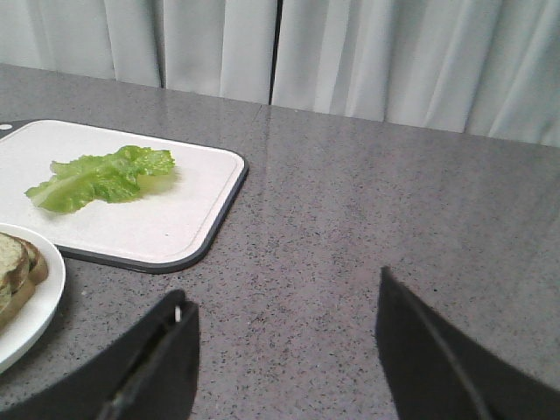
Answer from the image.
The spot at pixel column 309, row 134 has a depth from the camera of 66.7 centimetres.
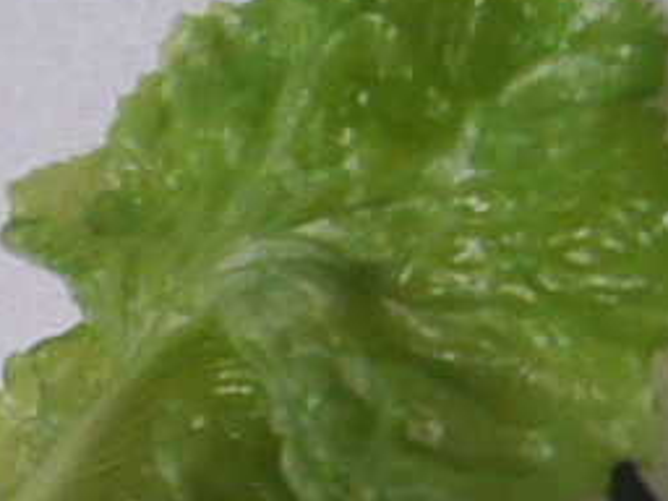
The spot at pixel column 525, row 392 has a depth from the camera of 16.3 centimetres.
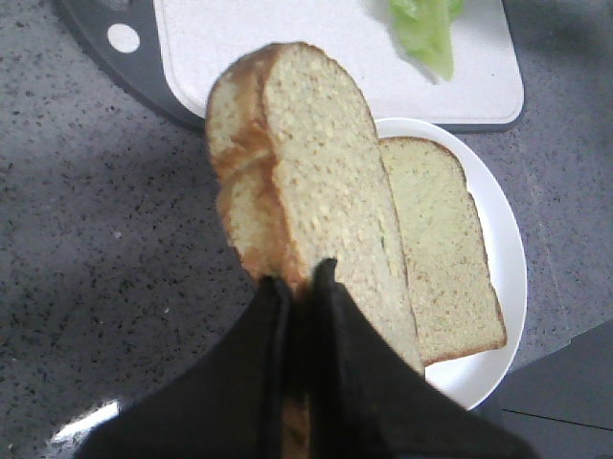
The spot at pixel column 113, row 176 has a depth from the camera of 23.1 centimetres.
